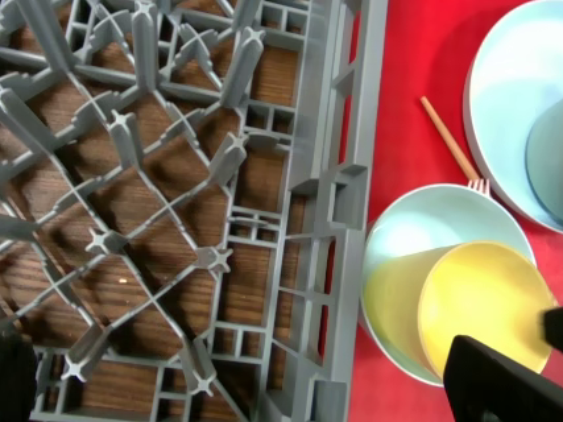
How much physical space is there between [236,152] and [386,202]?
0.499 ft

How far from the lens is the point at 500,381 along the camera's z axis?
0.080 meters

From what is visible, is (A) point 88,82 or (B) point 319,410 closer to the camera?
(B) point 319,410

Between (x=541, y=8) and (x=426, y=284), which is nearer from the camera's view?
(x=426, y=284)

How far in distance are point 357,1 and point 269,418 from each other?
0.788ft

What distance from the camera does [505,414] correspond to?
7.9 centimetres

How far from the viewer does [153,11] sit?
0.190 m

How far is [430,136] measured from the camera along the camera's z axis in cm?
32.7

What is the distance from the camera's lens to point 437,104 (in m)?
0.332

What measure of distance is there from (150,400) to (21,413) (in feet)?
0.609

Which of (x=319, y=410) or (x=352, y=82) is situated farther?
(x=352, y=82)

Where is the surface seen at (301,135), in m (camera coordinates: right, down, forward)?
(0.012, -0.048, 0.270)

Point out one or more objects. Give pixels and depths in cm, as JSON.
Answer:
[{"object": "mint plate", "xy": [532, 75], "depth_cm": 35.3}]

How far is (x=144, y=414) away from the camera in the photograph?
0.823 feet

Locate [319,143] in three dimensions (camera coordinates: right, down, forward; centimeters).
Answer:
(2.1, -3.8, 24.3)

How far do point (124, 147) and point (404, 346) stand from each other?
7.02 inches

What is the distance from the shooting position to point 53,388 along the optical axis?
0.780ft

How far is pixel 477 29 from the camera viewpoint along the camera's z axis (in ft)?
1.148
